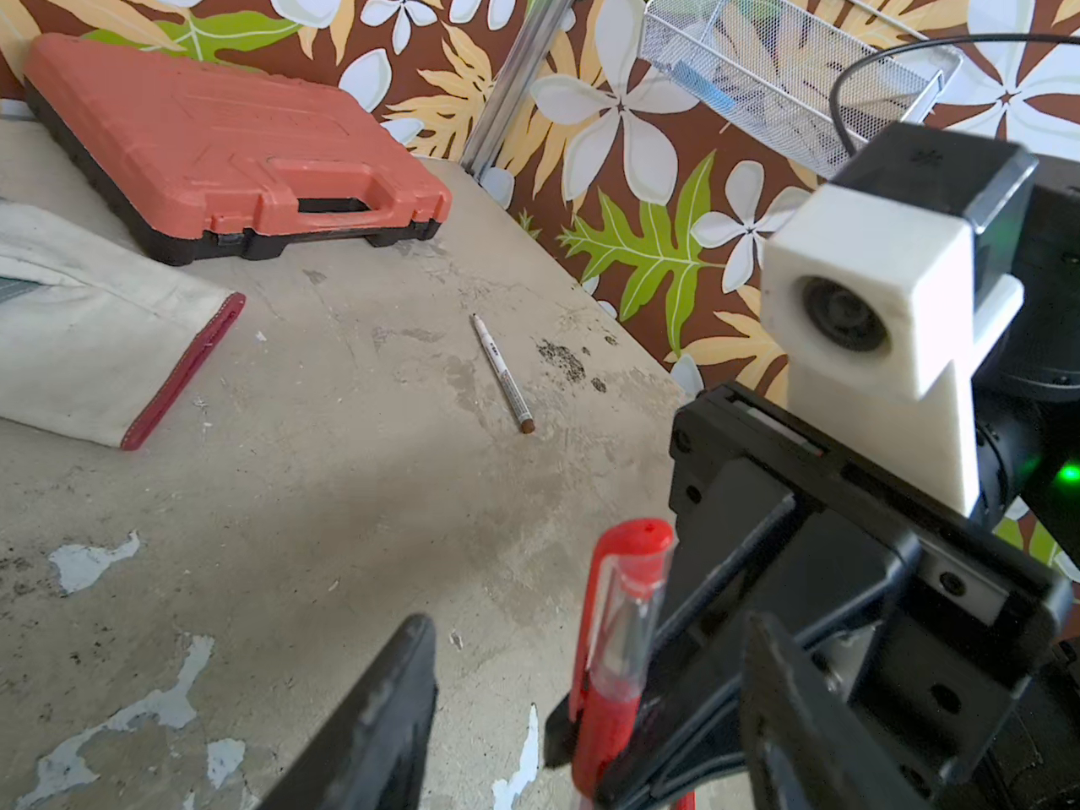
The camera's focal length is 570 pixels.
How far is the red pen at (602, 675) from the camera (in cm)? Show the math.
Real span ≈ 1.3 cm
Opposite edges: (573, 669), (643, 685)
Apparent span = √((643 - 573)² + (685 - 669)²) = 72 px
Distance = focal length · real span / apparent span = 570 · 1.3 / 72 = 10.3 cm
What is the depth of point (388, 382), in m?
0.414
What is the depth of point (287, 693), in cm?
24.7
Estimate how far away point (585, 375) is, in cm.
57.4
